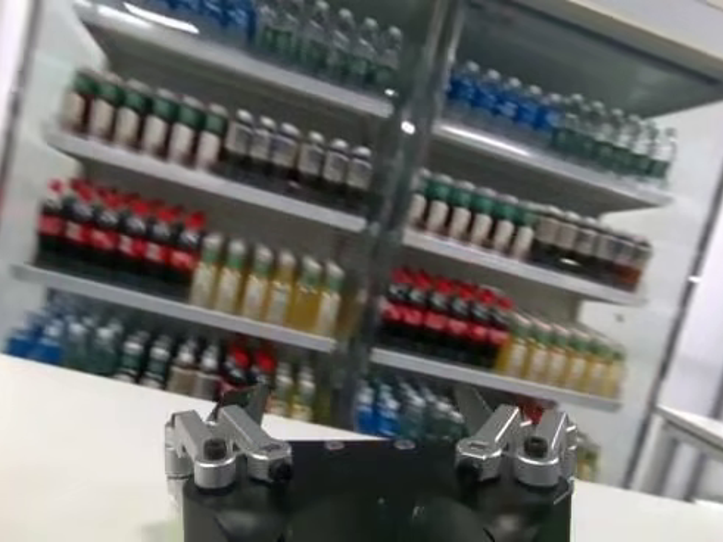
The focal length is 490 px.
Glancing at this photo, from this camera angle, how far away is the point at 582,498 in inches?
24.07

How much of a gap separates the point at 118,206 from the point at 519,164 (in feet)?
4.025

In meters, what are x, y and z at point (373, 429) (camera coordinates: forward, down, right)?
(1.448, 0.472, 0.033)

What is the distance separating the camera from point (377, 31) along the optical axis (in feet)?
4.754

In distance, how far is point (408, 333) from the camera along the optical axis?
1.478m

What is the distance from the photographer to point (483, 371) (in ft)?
4.902

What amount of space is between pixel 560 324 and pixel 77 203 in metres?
1.514

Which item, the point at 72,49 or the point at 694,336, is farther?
the point at 694,336

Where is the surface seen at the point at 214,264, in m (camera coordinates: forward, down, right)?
(1.327, -0.018, -0.410)

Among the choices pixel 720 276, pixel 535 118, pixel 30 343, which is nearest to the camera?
pixel 30 343

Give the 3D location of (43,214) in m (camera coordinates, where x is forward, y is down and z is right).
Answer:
(1.221, -0.150, -0.837)

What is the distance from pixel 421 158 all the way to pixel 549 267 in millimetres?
579

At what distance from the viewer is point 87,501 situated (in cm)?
34.0

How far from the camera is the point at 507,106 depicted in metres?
1.531

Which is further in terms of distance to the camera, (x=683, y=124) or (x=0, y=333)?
(x=683, y=124)

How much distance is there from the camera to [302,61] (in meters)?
1.405

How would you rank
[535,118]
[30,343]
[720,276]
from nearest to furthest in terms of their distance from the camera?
1. [30,343]
2. [535,118]
3. [720,276]

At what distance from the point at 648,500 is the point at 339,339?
839mm

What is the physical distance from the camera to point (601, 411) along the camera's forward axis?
1.608 metres

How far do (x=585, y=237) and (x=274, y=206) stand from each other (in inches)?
38.77

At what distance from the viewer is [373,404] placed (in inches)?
58.84

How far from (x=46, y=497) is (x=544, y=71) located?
1.816 meters

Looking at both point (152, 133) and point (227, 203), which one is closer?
point (152, 133)
